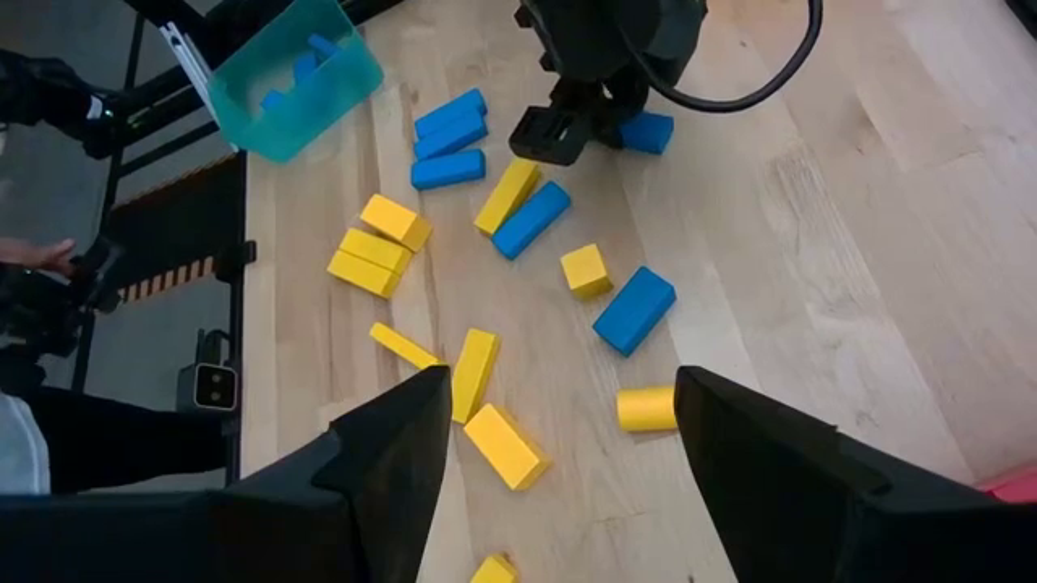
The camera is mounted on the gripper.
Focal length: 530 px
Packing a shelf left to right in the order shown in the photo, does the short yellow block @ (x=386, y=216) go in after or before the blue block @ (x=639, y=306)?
Before
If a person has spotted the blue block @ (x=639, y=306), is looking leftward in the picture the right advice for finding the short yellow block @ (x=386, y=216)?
Yes
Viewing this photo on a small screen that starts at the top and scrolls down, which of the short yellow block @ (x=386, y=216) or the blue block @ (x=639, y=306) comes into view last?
The blue block
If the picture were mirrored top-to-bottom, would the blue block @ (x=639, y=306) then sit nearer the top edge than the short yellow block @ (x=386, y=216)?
Yes
